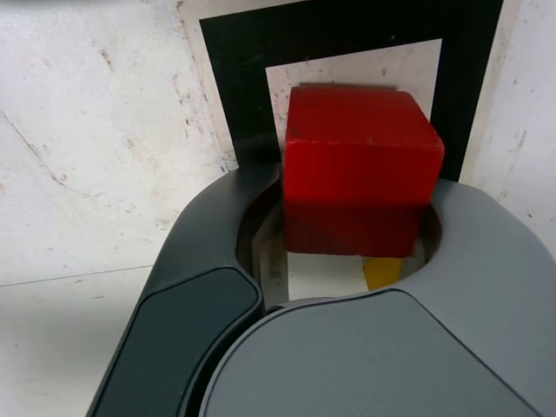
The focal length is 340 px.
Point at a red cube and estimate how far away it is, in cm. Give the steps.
Position in the image: (361, 166)
Edge pixels: (283, 166), (439, 174)
Size in the image = sqrt((439 - 283)**2 + (174 - 166)**2) = 156 px
True size ~ 4.1 cm
Distance = focal length * true size / size in the image = 340 * 4.1 / 156 = 8.9 cm
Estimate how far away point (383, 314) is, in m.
0.060
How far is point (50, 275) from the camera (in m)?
0.183
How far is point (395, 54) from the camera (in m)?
0.116
